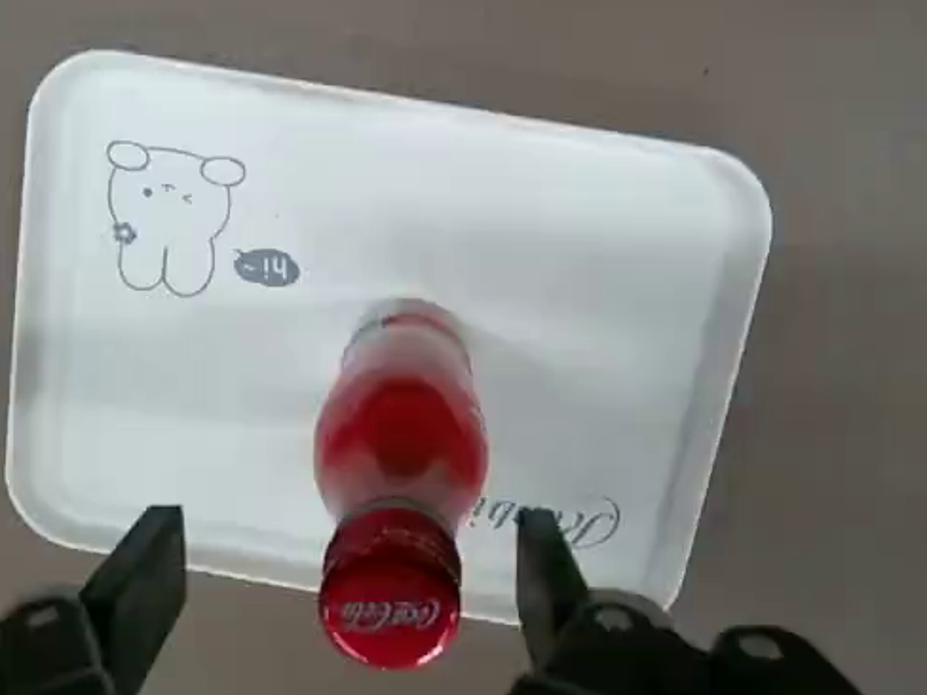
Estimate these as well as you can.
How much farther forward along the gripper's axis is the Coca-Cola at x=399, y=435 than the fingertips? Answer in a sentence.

The approach depth from the fingertips to the Coca-Cola at x=399, y=435 is about 1.4 in.

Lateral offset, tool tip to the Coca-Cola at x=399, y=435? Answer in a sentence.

The lateral move that lines the hand up with the Coca-Cola at x=399, y=435 is 0.4 in to the right.

